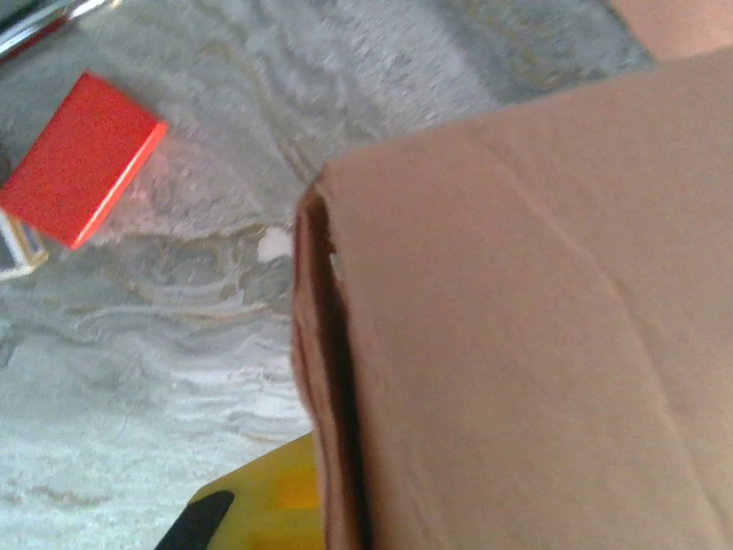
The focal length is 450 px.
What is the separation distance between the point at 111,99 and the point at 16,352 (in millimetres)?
127

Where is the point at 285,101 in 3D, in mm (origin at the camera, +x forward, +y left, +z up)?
(207, 40, 80)

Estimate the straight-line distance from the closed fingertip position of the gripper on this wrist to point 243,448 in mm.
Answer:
187

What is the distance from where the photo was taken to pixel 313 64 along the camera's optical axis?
20.6 cm

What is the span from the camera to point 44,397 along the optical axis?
21.1cm

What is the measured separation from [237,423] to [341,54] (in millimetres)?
198

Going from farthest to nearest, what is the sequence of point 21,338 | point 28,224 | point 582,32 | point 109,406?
point 582,32 → point 109,406 → point 21,338 → point 28,224

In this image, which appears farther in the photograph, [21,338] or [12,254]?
[21,338]

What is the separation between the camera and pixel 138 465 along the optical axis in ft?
0.775

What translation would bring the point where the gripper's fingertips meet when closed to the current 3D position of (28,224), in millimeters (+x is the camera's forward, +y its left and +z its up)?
(71, 129, 54)

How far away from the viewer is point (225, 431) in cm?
24.7

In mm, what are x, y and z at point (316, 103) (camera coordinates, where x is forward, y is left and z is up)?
(211, 26, 81)

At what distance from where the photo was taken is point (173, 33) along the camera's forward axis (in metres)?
0.185

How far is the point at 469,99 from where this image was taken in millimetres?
234

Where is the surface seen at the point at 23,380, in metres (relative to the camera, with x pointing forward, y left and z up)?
(0.207, 0.162, -0.049)

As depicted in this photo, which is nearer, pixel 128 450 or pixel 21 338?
pixel 21 338

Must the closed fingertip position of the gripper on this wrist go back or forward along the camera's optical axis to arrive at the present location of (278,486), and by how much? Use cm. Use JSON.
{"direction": "back", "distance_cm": 2.3}

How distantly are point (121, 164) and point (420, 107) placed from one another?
0.459 feet

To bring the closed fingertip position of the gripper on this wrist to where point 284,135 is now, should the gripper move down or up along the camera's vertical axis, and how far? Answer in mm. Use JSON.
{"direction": "up", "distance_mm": 101}

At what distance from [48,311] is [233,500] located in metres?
0.190

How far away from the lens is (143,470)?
238 mm

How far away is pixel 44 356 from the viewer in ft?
0.677

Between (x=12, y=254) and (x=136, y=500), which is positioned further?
(x=136, y=500)

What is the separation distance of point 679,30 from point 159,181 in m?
0.295

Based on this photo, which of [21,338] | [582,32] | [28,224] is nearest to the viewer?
[28,224]

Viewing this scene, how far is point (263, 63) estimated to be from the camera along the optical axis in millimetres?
199
